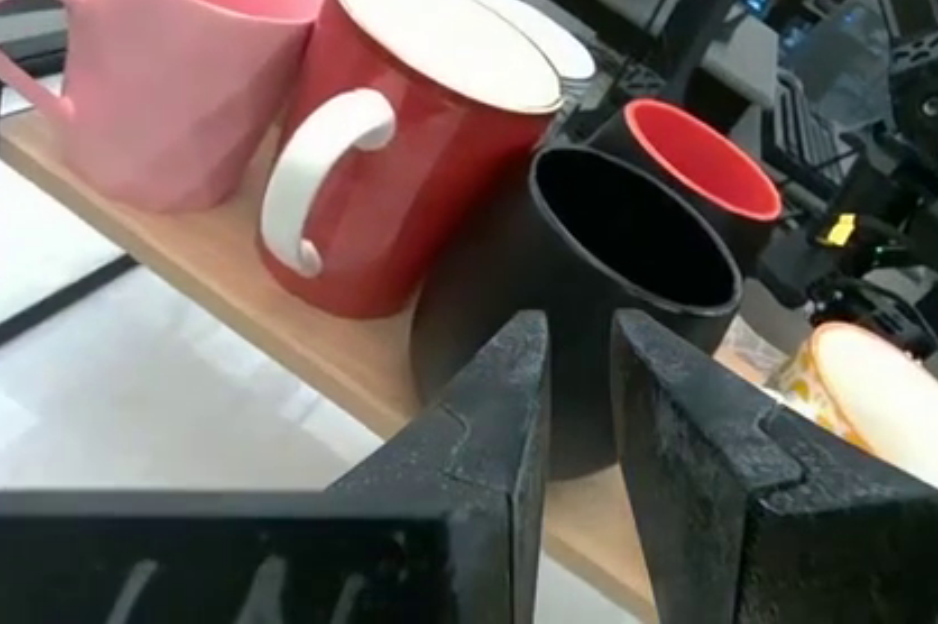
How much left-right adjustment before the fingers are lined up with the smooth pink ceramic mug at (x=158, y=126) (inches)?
left by 5.7

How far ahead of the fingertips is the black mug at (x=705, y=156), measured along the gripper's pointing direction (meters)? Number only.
0.268

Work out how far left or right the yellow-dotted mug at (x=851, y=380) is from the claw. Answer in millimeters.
right by 113

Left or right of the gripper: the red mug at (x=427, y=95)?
left

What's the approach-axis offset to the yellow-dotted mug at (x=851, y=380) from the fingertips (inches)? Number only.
5.3

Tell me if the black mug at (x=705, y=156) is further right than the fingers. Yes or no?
Yes.

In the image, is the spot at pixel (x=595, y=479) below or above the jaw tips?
Below.

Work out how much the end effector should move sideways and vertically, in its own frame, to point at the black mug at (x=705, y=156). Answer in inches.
right by 3.4; down by 1.5

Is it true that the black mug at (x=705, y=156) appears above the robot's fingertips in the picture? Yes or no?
Yes.

